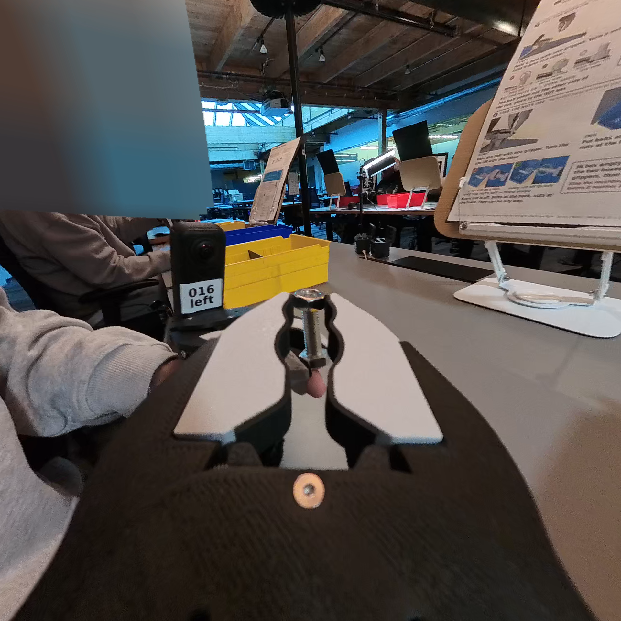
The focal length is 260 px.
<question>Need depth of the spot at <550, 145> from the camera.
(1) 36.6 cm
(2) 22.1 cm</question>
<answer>(1)</answer>
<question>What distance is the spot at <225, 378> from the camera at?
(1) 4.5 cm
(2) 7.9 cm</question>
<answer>(2)</answer>
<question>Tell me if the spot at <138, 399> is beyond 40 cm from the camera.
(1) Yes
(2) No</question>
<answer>(2)</answer>
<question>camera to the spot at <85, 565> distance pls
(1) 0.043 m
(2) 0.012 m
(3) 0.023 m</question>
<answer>(1)</answer>
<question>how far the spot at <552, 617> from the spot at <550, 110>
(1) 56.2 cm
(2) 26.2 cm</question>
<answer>(1)</answer>
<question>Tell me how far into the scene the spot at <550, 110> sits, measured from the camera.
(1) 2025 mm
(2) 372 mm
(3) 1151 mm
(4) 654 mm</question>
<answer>(2)</answer>
